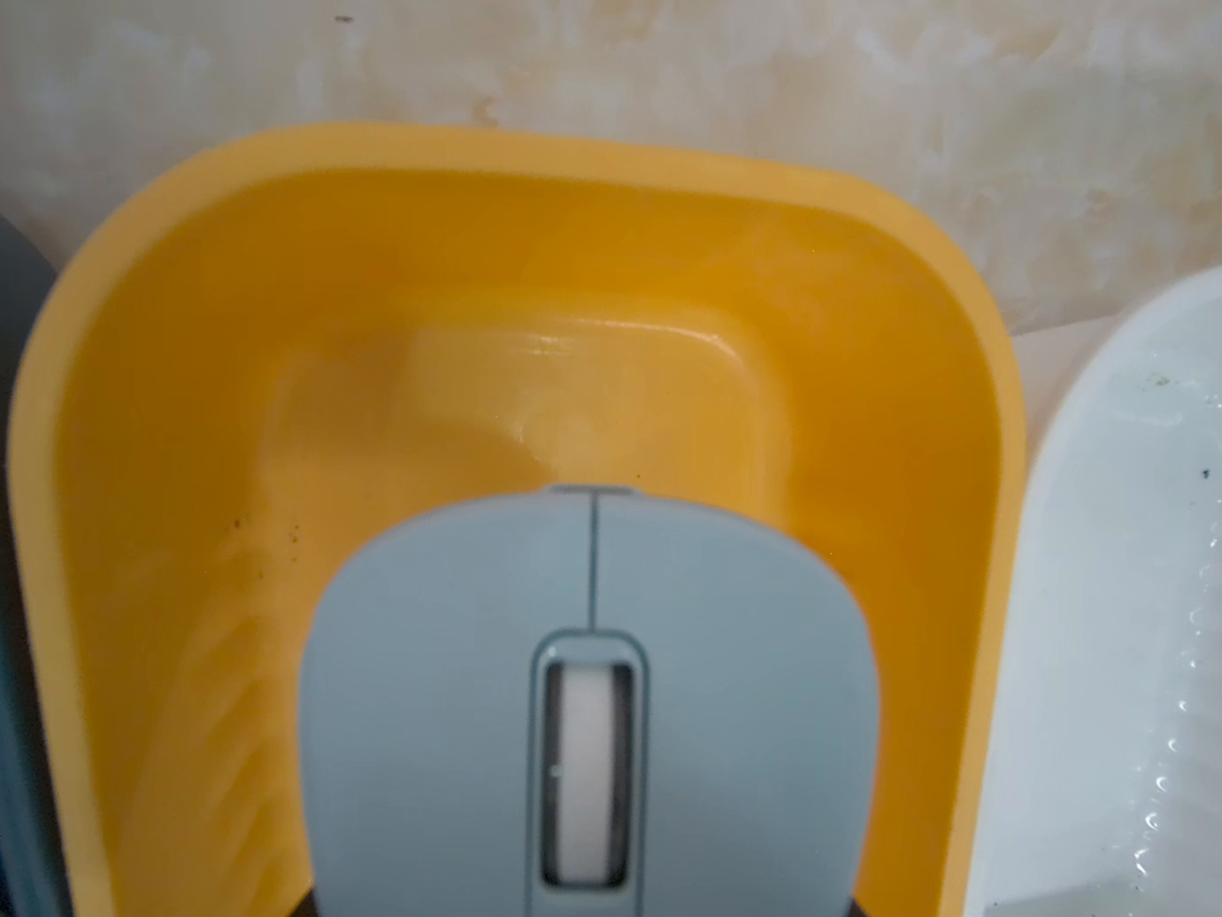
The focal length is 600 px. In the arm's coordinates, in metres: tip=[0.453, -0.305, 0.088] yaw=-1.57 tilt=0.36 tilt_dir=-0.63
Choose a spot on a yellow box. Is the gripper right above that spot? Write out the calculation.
Yellow box: at (366, 326)
Spot straight below the gripper: (526, 667)
Gap right in the image ≈ -0.035 m
Gap up in the image ≈ 0.083 m
Image right, in the arm's axes = (cos(yaw), sin(yaw)) = (cos(-1.57), sin(-1.57)) = (0.001, -1.000)
Image up, in the arm's axes = (-sin(yaw), cos(yaw)) = (1.000, 0.001)
Move = gap right * image right + gap up * image up = -0.035 * (0.001, -1.000) + 0.083 * (1.000, 0.001) = (0.083, 0.035) m
Target = tip + move = (0.453, -0.305) + (0.083, 0.035) = (0.536, -0.270) m
Distance to move = sqrt(0.083^2 + 0.035^2) = 0.090 m
Lined up (within 0.02 m)? 0.090 >= 0.02, so no
